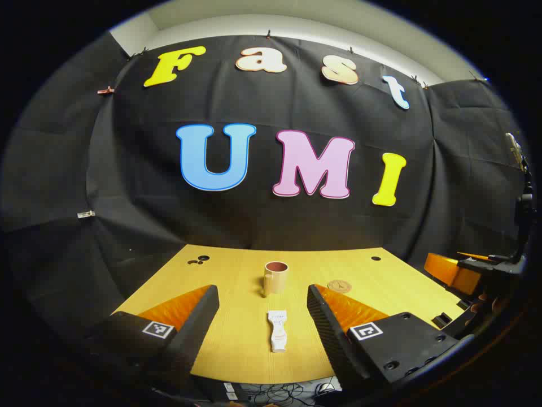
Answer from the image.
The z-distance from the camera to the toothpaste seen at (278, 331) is 320 mm.
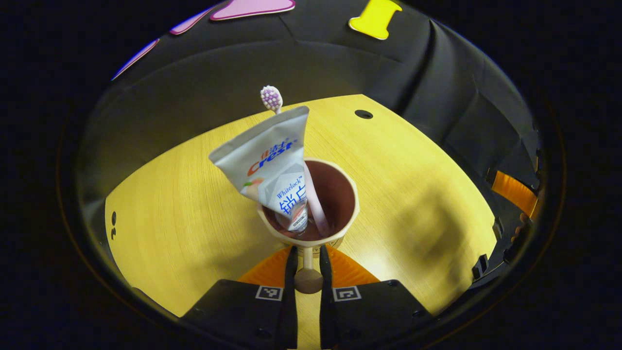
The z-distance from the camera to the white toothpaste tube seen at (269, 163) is 78 mm.
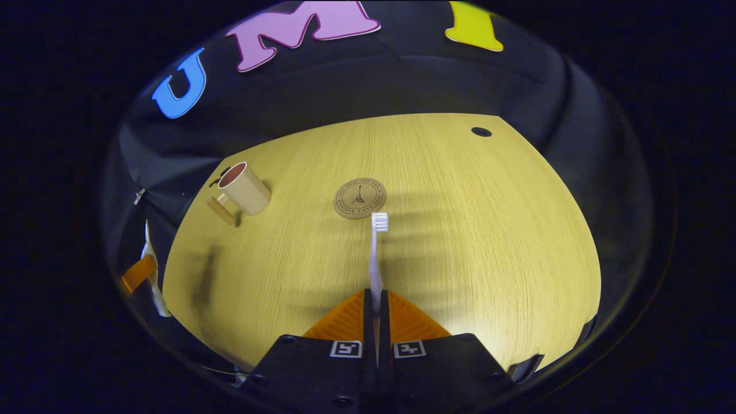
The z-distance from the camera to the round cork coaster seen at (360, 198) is 309 mm.
